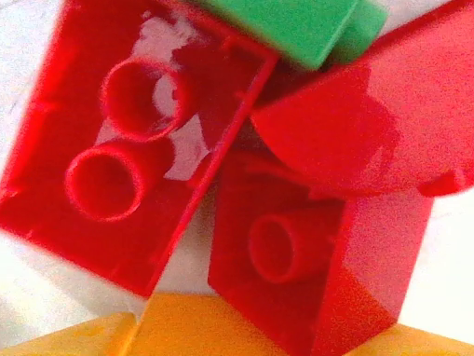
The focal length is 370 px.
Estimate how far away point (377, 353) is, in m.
0.07
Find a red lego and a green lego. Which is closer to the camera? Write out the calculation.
Red lego: pixel (149, 85), depth ≈ 6.7 cm
Green lego: pixel (298, 9), depth ≈ 4.3 cm
Depths: 4.3 < 6.7
Closer to the camera: green lego
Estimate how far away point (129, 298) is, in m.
0.09
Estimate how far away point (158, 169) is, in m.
0.07
